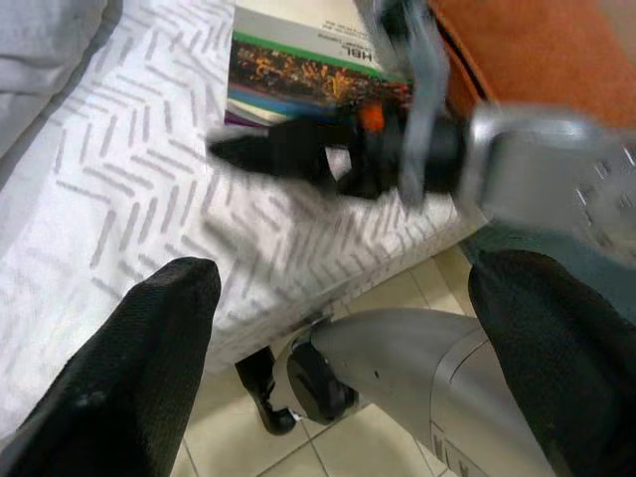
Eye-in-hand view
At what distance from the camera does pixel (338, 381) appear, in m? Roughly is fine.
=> 0.38m
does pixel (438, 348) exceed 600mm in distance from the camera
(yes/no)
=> no
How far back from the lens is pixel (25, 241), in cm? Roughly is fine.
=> 25cm
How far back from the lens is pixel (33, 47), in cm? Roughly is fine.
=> 25cm
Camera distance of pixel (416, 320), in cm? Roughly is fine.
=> 31cm
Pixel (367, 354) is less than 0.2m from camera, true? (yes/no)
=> no
